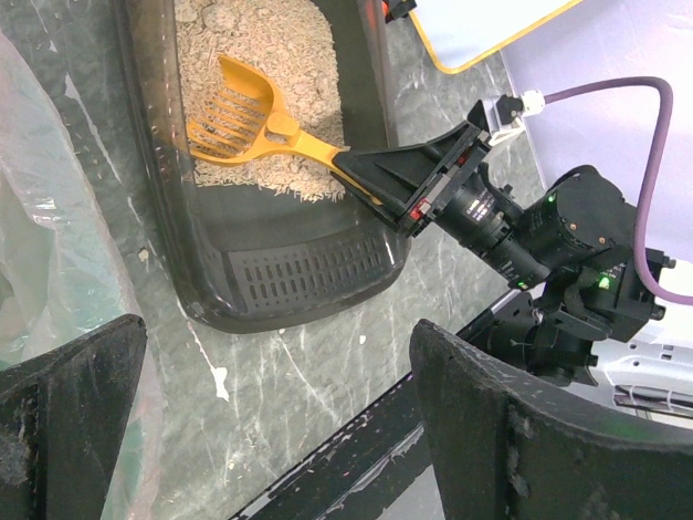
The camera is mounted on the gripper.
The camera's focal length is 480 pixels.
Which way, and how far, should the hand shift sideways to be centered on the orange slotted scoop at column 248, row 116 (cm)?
The lateral offset of the orange slotted scoop at column 248, row 116 from the gripper fingertips is 4.2 cm to the left.

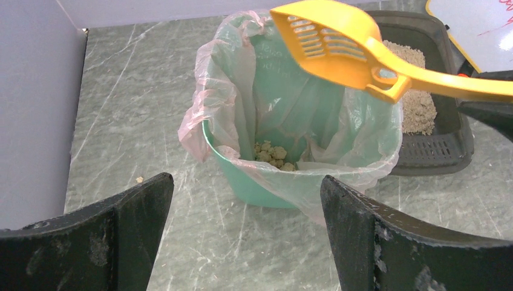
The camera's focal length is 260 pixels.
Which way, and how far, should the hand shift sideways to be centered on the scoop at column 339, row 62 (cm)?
The lateral offset of the scoop at column 339, row 62 from the gripper fingertips is 9.1 cm to the right.

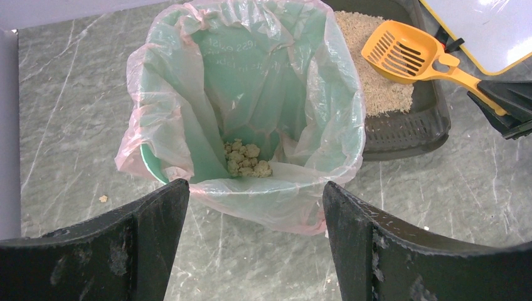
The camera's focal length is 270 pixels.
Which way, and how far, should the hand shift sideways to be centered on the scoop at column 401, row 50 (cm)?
The lateral offset of the scoop at column 401, row 50 from the gripper fingertips is 23.3 cm to the right.

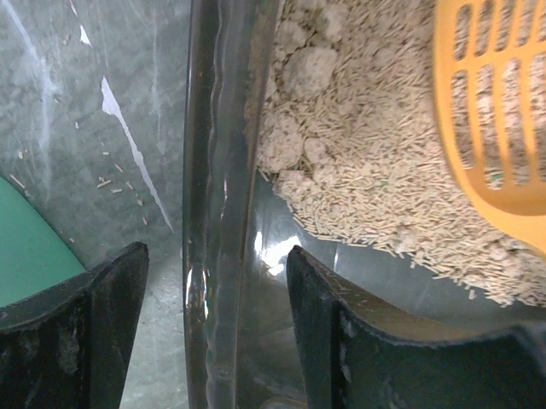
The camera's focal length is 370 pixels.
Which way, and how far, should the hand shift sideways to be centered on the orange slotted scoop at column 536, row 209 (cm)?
The lateral offset of the orange slotted scoop at column 536, row 209 from the gripper fingertips is 13.2 cm to the right.

